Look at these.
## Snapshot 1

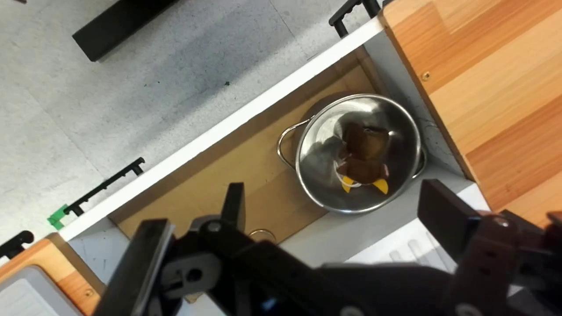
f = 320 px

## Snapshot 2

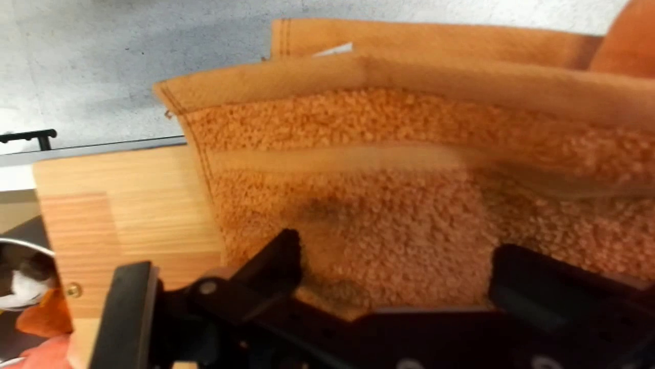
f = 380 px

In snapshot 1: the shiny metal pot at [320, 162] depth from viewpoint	33.5 centimeters
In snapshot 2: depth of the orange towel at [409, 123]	13.4 centimeters
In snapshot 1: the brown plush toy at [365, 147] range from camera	32.7 centimeters
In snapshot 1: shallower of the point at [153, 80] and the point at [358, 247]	the point at [358, 247]
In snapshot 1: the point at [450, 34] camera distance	24.6 centimeters
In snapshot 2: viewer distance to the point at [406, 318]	8.9 centimeters
